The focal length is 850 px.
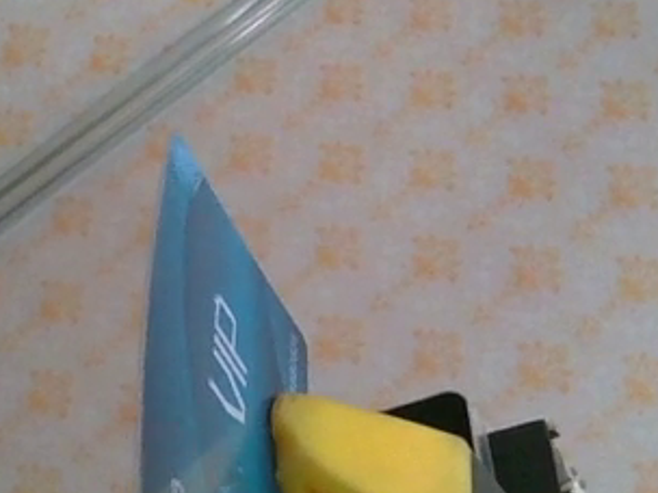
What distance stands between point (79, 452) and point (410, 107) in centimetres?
47.6

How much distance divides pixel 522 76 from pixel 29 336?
56.3cm

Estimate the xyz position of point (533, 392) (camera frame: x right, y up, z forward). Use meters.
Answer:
(0.181, -0.130, 0.759)

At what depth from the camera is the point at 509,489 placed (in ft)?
0.711

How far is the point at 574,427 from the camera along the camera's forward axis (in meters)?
0.743

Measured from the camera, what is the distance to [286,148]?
0.887 metres

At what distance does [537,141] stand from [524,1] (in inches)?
6.66

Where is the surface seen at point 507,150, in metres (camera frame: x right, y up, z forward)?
(0.176, 0.094, 0.859)

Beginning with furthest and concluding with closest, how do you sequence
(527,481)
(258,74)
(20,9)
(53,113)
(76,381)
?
(258,74), (53,113), (76,381), (20,9), (527,481)

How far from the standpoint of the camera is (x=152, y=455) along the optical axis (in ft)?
0.298

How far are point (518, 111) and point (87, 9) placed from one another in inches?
16.94

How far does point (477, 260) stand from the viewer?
32.15 inches

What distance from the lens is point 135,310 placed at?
0.831m

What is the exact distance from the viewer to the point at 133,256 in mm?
854

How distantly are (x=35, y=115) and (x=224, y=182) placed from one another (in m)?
0.199

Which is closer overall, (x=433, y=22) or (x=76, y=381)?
(x=76, y=381)

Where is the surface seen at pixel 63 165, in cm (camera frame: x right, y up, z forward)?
(-27.5, 8.4, 87.6)

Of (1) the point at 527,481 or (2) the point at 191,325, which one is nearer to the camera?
(2) the point at 191,325

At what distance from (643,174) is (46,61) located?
57.9 cm

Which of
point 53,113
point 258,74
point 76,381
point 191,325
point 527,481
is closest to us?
point 191,325

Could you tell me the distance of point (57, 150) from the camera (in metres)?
0.881

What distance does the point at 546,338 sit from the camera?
778 millimetres
